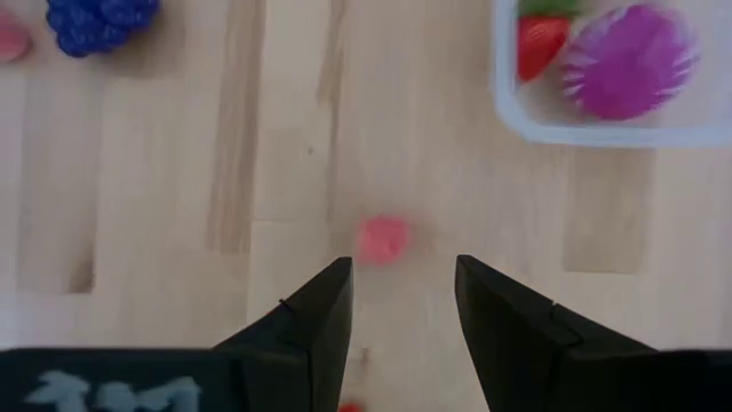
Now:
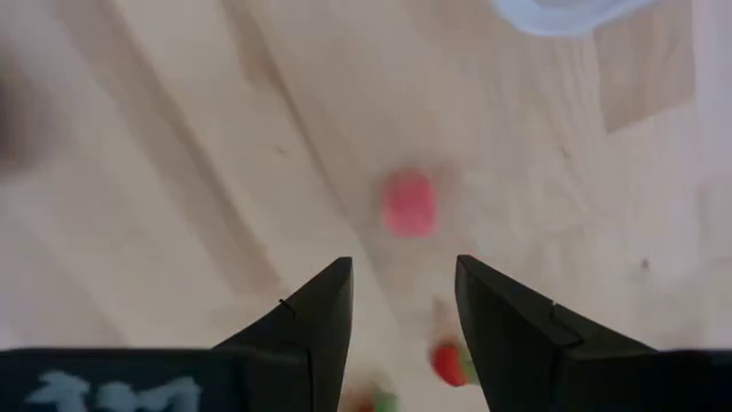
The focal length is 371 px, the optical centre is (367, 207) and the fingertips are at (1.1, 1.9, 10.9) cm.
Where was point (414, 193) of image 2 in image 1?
[389, 226]
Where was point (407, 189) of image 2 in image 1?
[385, 222]
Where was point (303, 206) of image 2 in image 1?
[303, 202]
